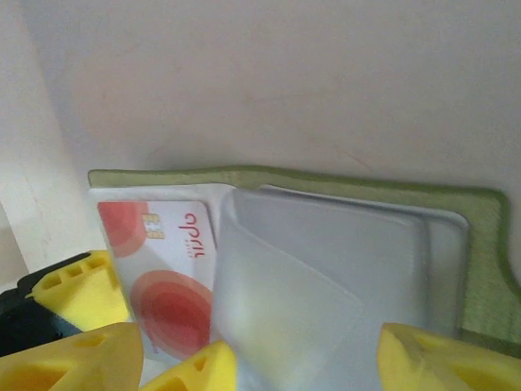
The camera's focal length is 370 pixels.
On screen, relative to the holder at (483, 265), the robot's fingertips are lower.
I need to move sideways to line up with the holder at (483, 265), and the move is 5 cm right.
